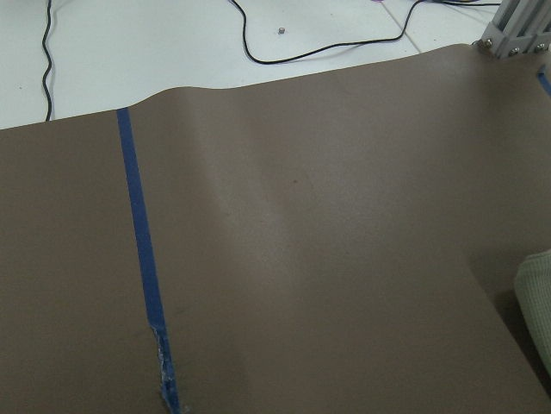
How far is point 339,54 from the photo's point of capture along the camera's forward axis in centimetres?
57.2

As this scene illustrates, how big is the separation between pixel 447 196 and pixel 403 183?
3.5 cm

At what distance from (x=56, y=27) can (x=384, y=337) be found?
603 millimetres

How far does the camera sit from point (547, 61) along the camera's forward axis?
41.6 centimetres

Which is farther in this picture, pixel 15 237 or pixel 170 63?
pixel 170 63

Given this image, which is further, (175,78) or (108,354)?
(175,78)

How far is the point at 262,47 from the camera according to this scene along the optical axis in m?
0.570

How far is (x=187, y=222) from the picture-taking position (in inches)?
11.53

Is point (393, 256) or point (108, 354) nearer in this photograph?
point (108, 354)

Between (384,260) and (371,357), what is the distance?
0.223 feet

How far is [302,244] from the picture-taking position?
288 mm

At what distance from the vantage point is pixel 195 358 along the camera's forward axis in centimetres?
24.3

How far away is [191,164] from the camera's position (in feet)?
1.056

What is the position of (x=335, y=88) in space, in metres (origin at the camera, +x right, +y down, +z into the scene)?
(0.056, -0.114, 0.379)

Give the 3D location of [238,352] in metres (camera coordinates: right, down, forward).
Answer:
(-0.023, 0.088, 0.246)

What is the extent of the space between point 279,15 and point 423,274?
488mm

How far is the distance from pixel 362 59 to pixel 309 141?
0.291 m

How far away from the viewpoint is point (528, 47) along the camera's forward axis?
1.345 feet

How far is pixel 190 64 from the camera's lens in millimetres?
542

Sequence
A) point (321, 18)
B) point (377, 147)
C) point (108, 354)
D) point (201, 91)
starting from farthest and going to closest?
point (321, 18), point (201, 91), point (377, 147), point (108, 354)

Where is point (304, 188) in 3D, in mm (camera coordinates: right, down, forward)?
(22, -16, 315)

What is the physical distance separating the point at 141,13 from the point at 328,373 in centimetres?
57.8

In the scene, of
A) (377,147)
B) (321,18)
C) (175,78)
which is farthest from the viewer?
(321,18)
